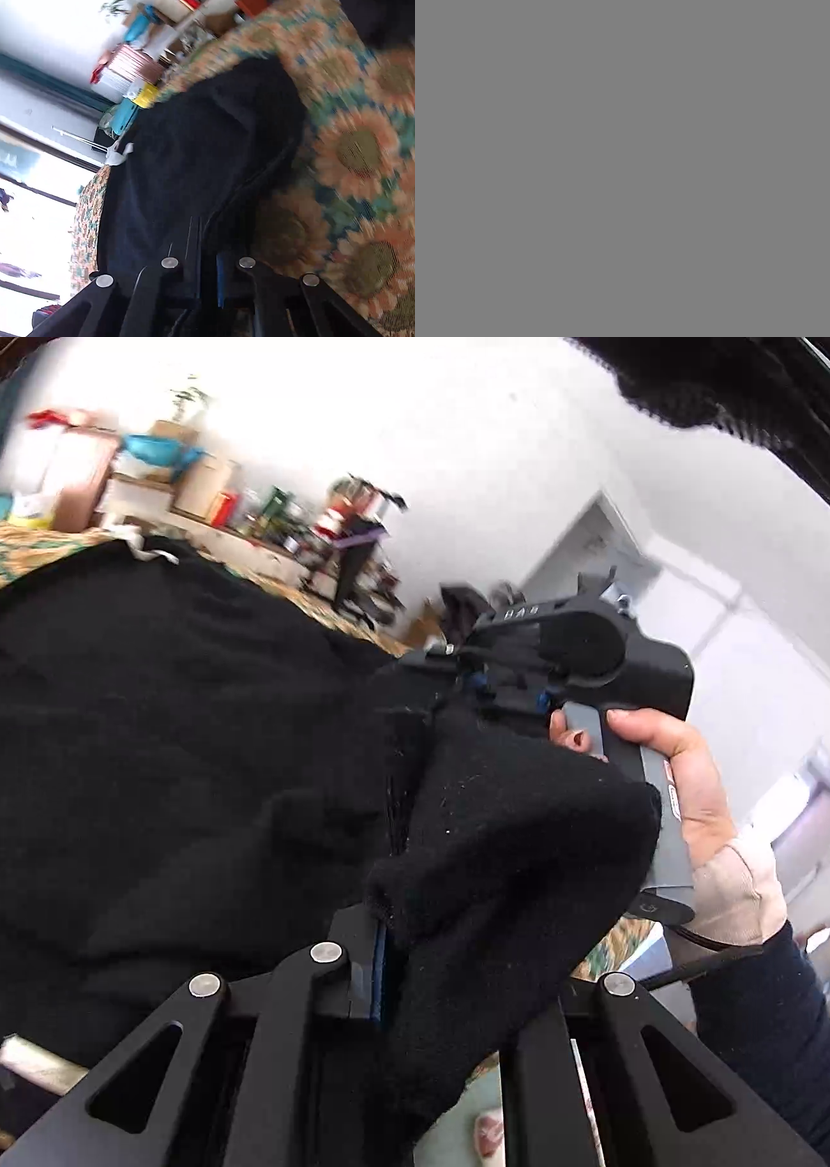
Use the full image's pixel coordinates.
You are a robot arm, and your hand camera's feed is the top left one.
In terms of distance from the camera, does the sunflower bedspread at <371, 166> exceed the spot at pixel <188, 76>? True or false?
False.
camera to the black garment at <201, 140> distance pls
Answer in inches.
9.6 inches.
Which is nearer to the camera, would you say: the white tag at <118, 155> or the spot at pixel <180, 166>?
The spot at pixel <180, 166>.
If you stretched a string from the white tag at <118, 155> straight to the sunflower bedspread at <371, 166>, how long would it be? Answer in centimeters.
39.7 centimeters.
